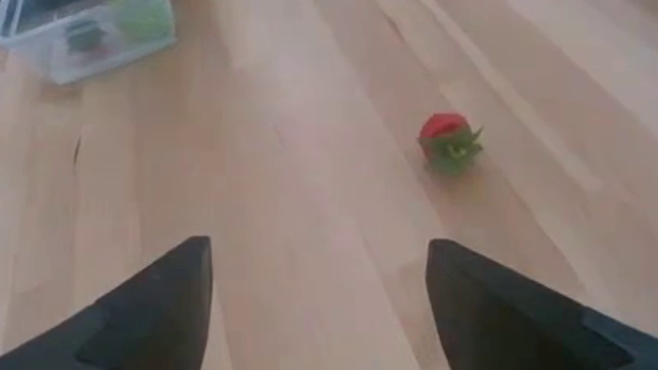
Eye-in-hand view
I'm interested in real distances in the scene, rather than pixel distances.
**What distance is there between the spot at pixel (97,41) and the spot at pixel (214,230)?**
About 24.3 centimetres

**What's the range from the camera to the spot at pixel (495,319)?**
About 8.3 centimetres

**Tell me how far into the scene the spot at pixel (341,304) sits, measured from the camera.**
About 30.0 centimetres

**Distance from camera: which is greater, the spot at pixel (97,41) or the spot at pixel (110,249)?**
The spot at pixel (97,41)

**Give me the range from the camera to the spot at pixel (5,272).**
About 35.3 centimetres

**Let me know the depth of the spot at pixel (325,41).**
About 46.6 centimetres

